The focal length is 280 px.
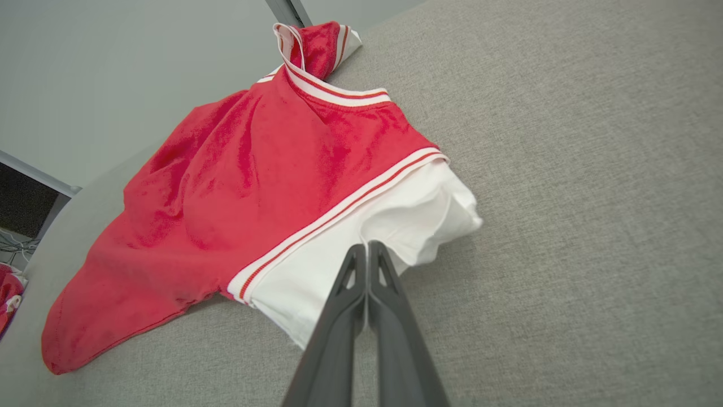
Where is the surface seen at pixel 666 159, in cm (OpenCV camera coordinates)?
(16.1, -3.5, 13.9)

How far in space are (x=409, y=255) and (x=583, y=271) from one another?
0.086 m

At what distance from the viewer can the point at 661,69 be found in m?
0.164

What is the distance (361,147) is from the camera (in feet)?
0.688

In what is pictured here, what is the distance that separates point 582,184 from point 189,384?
0.287 m

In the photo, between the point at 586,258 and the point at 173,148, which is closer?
the point at 586,258

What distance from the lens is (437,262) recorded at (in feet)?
0.540

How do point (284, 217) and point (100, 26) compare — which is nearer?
point (284, 217)

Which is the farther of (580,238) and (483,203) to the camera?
(483,203)

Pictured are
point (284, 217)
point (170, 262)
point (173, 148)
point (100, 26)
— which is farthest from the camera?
point (100, 26)

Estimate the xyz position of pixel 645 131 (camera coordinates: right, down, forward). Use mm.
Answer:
(161, -53, 150)

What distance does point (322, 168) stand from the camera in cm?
20.5

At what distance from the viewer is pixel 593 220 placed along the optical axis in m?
0.141

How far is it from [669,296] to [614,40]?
185 mm

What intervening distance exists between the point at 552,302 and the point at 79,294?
1.312 feet

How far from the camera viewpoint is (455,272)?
158 millimetres

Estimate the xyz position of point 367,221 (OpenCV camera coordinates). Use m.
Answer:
(0.003, -0.002, 0.149)

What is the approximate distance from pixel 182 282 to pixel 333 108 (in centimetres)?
18.7

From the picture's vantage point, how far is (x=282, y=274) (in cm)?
14.6

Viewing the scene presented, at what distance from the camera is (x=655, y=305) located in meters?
0.115

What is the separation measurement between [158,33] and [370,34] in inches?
22.62

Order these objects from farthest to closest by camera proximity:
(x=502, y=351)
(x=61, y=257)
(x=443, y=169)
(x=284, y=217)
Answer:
(x=61, y=257) → (x=284, y=217) → (x=443, y=169) → (x=502, y=351)

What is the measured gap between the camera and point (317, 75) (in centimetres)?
28.4
